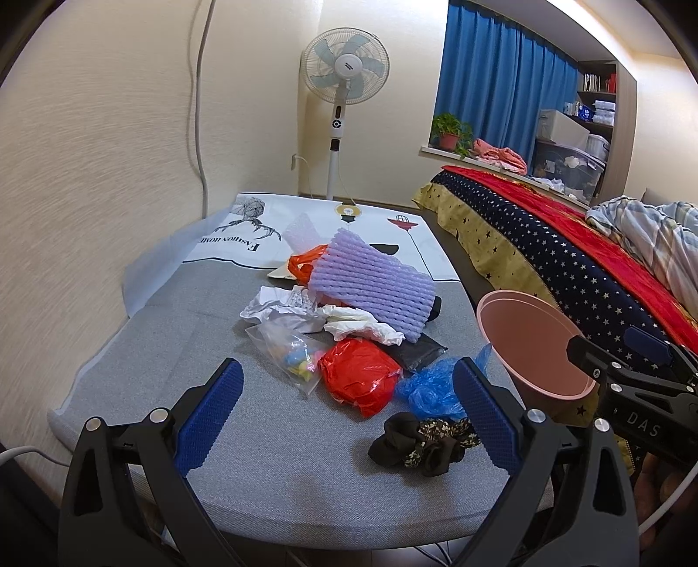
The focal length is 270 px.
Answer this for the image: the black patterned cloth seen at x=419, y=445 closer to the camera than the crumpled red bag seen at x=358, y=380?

yes

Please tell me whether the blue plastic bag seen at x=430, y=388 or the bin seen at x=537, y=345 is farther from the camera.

the bin

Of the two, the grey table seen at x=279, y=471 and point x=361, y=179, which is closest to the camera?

the grey table seen at x=279, y=471

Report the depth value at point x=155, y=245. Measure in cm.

31.0 centimeters

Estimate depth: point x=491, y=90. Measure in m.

1.691 meters

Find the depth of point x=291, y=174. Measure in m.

1.312 meters

